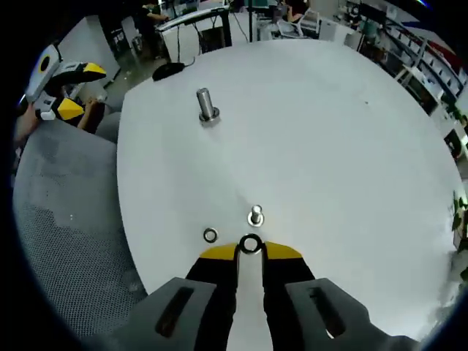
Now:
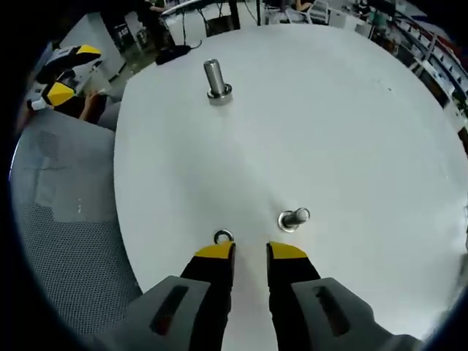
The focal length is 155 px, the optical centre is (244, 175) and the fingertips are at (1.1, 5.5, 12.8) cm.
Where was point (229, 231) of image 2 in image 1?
[215, 228]
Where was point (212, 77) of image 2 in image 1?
[203, 104]
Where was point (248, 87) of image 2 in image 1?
[236, 105]
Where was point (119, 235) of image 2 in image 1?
[124, 238]
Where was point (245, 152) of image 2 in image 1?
[230, 166]
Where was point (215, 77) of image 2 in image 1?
[205, 104]
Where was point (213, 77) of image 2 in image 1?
[204, 103]
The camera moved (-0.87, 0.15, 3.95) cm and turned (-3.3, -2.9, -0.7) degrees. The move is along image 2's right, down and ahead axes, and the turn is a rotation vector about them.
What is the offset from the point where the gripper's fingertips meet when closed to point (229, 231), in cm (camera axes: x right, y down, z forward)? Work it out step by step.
Match in image 1: (215, 228)
Lens distortion: too large to triangulate
Estimated depth ≈ 13.7 cm
Right of the camera ≈ -1.4 cm
Down from the camera ≈ 5.2 cm
From the fingertips = (right, down, depth) − fingertips = (-1.4, 5.2, 13.7) − (1.1, 5.5, 12.8) = (-2.5, -0.3, 0.9) cm
Would closing now pinch that exact spot? maybe
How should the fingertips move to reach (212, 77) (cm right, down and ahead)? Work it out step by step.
Match in image 1: (203, 104)
Lens distortion: too large to triangulate
Estimated depth ≈ 16.2 cm
Right of the camera ≈ -4.0 cm
Down from the camera ≈ -12.1 cm
From the fingertips = (right, down, depth) − fingertips = (-4.0, -12.1, 16.2) − (1.1, 5.5, 12.8) = (-5.1, -17.6, 3.4) cm
Would closing now pinch that exact spot? no
